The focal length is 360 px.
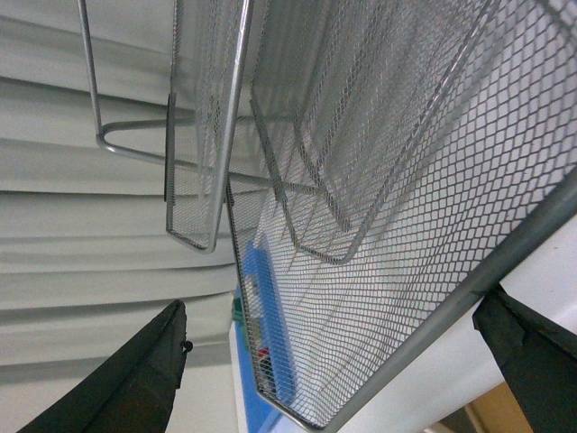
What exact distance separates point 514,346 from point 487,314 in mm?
11

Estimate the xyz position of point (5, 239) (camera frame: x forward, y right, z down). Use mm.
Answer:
(601, -479, 32)

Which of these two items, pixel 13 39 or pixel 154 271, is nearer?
pixel 13 39

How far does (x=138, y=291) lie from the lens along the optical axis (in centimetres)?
79.5

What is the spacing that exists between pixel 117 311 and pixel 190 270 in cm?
20.9

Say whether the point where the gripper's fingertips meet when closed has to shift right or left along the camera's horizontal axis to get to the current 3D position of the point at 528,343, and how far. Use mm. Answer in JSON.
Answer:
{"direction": "right", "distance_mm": 47}

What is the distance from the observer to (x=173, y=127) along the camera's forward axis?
1.325 ft

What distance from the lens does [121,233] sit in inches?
25.01

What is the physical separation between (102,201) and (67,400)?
59.2 centimetres

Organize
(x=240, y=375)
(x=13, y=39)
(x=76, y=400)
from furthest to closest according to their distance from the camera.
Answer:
(x=240, y=375) > (x=13, y=39) > (x=76, y=400)

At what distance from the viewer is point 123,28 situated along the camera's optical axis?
17.05 inches

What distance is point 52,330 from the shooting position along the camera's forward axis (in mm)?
808

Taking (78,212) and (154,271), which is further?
(154,271)

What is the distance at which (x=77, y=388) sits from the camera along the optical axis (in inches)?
2.68

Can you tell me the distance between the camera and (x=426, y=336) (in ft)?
0.35

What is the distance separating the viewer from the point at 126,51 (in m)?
0.45

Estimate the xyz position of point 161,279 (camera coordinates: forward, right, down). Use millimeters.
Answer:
(788, -279, 128)

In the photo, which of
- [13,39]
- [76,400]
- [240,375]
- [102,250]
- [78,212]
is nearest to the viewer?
[76,400]

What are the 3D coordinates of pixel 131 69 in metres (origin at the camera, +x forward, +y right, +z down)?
(0.459, -0.203, -0.196)

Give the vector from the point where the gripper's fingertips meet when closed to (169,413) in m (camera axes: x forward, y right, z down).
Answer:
(-0.013, -0.037, 0.025)

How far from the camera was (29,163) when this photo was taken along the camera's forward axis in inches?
20.03

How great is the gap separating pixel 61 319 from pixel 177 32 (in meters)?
0.68

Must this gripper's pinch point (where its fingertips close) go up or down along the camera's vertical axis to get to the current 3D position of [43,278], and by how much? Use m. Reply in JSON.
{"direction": "down", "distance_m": 0.090}

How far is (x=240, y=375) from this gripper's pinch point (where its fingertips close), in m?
0.88

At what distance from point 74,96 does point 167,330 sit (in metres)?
0.49

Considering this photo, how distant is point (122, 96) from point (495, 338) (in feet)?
1.69

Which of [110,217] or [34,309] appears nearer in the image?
[110,217]
